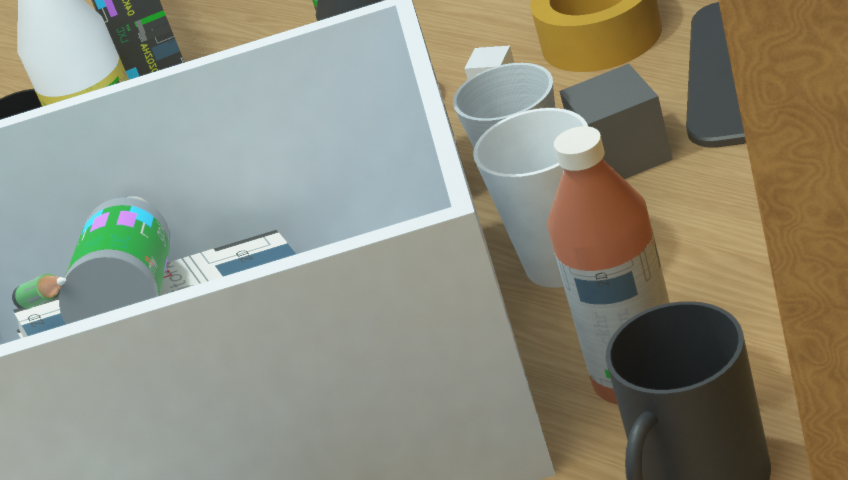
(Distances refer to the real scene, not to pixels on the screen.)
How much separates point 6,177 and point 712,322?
0.55 metres

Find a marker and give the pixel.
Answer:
(37,291)

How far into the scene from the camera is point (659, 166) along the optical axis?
1.43 meters

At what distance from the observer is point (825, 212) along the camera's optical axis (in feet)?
2.67

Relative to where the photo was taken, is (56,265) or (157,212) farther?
(56,265)

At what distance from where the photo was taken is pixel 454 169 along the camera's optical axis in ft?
3.60

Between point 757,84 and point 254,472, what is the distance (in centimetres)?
49.5

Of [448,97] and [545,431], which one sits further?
[448,97]

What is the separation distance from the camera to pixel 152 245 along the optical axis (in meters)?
1.23

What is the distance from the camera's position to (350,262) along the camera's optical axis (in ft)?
3.49

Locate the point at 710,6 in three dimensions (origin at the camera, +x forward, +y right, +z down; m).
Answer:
(1.592, 0.256, -0.209)

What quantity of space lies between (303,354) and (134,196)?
0.30 meters

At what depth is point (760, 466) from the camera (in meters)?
1.11

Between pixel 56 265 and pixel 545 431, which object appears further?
pixel 56 265

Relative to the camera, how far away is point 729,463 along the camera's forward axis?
1.09 metres

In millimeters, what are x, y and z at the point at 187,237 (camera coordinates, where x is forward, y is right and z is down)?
(1380, -183, -2)

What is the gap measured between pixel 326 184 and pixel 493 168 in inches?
5.25

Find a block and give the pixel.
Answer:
(622, 119)

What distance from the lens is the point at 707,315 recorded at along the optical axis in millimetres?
1108
